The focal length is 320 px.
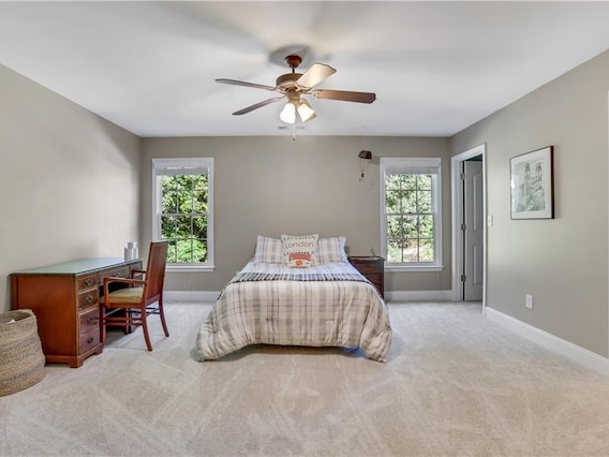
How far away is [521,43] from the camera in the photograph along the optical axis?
2274 millimetres

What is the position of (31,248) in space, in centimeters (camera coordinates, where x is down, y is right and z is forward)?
(17, -237, 271)

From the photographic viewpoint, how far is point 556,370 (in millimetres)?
2510

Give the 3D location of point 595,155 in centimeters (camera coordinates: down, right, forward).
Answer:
(-57, 224, 251)

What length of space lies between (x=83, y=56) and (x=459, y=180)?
4.63m

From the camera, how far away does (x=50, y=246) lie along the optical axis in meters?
2.93

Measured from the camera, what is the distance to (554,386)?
89.1 inches

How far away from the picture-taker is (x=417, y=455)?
1.59m

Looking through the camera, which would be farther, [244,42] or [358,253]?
[358,253]

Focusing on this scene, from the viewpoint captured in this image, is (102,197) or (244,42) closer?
(244,42)

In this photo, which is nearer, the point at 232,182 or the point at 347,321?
the point at 347,321

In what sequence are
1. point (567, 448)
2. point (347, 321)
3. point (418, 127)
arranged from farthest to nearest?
point (418, 127) > point (347, 321) > point (567, 448)

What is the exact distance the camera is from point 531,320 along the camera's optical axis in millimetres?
3190

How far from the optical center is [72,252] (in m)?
3.24

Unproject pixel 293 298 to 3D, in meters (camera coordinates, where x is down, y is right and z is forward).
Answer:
(0.61, -0.10, 2.75)

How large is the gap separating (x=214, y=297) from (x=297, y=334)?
7.63 ft

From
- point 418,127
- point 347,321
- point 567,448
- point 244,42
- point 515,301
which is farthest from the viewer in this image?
point 418,127

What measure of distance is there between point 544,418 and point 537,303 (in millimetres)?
1527

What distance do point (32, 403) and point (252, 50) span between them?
9.15 ft

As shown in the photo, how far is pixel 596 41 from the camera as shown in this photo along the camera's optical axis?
2.27m

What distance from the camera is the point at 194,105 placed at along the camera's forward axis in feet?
11.1

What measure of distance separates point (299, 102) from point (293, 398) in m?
2.18

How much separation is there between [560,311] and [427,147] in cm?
279
